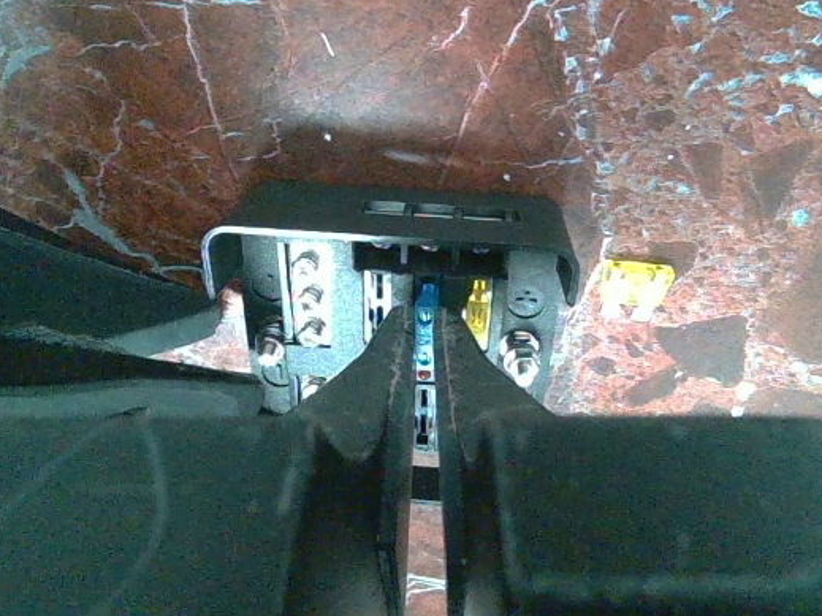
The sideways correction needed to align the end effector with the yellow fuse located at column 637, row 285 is 6.3cm to the right.
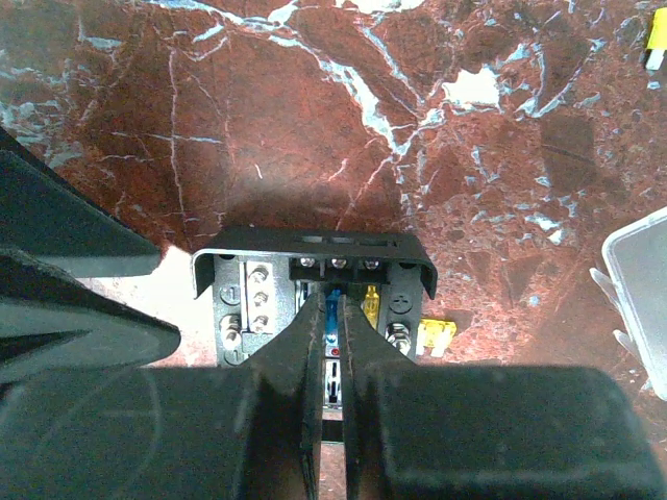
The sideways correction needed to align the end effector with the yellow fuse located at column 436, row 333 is 5.1cm to the right.
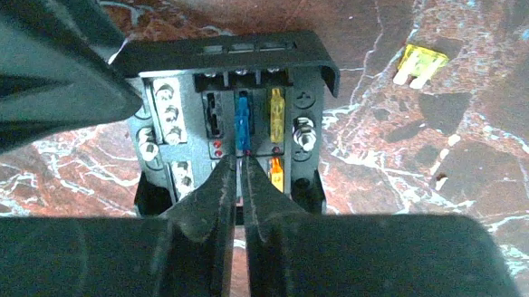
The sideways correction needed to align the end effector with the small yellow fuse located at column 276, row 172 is 2.1cm to the right.
